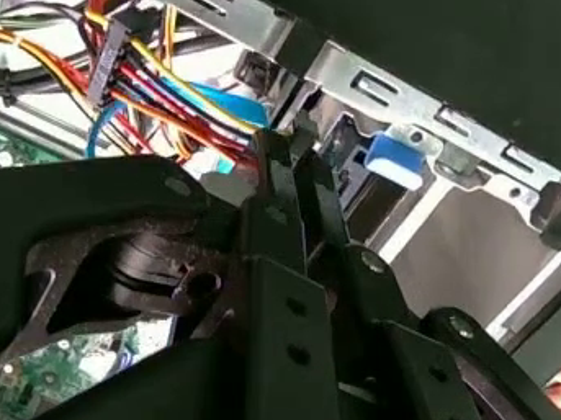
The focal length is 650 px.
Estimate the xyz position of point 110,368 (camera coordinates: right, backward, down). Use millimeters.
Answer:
(-111, -413, 103)

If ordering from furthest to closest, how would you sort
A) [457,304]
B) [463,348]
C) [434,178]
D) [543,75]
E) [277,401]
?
[457,304], [434,178], [543,75], [463,348], [277,401]

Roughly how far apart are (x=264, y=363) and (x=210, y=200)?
49 millimetres

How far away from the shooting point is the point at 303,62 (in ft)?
0.54

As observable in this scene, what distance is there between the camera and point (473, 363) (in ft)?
0.38

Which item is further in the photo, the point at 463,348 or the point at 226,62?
the point at 226,62

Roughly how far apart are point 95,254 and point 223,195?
3.2cm

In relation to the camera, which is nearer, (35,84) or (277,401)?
(277,401)

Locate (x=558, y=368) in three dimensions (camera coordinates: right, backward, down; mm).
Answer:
(89, -210, 51)

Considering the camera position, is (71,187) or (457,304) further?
(457,304)

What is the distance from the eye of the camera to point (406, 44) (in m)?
0.16

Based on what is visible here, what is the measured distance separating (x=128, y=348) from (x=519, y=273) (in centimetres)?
25.7

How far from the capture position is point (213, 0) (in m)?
0.15

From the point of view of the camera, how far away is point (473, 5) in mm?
152

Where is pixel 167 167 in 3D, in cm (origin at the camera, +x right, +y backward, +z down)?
(-2.1, -11.7, -0.8)

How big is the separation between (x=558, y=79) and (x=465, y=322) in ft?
0.24

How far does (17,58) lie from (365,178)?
0.609 feet

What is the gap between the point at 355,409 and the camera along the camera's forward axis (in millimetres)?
92

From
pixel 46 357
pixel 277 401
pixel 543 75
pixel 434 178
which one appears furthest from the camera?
pixel 46 357

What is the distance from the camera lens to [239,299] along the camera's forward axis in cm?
9.5

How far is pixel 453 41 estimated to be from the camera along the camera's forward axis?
0.16m

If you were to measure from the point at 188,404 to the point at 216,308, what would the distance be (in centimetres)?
2.9

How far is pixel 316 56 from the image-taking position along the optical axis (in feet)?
0.53
